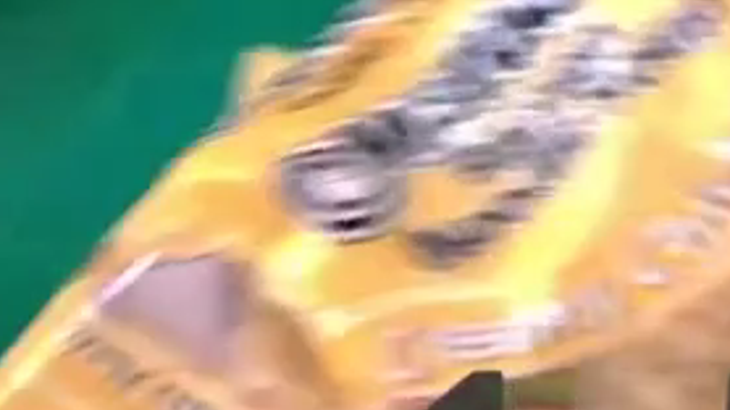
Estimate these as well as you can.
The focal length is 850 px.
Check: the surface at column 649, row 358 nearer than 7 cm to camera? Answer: no
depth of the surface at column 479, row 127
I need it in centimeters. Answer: It's 14.2 cm away.
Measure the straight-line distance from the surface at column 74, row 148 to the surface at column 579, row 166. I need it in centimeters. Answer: Close to 13.1 cm.
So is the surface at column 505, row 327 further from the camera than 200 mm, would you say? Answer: no
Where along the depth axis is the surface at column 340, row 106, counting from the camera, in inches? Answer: About 6.0 in.
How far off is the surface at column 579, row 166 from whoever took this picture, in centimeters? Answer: I'd estimate 13.5 cm.
